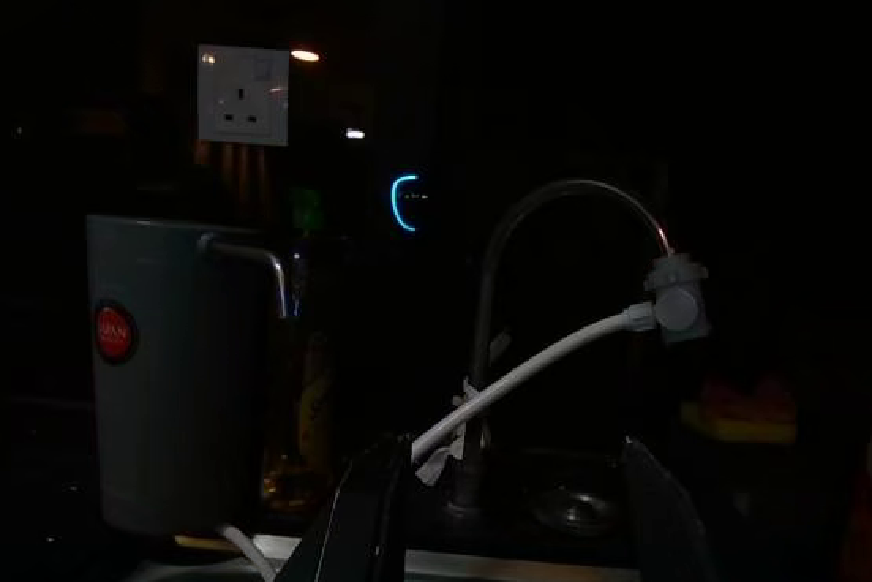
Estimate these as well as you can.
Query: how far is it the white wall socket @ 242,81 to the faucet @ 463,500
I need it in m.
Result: around 0.418 meters
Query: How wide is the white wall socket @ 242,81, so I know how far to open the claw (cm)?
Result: around 7.9 centimeters
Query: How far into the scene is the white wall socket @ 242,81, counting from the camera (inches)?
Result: around 22.3 inches
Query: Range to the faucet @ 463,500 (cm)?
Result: around 56.5 centimeters
